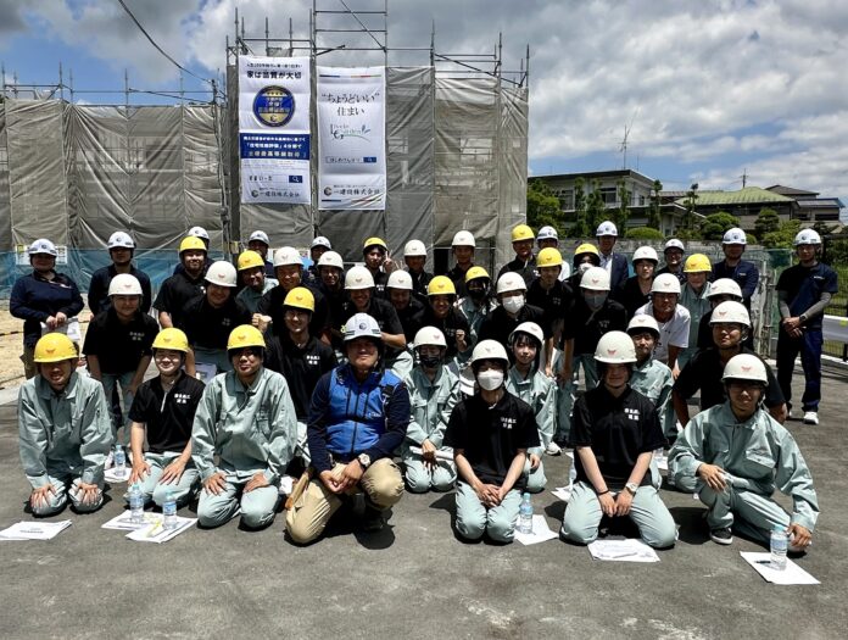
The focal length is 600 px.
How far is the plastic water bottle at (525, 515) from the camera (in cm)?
431.6
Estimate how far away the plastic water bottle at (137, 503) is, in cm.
435.9
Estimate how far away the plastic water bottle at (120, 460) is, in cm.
560.9
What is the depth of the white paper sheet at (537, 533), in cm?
424.2
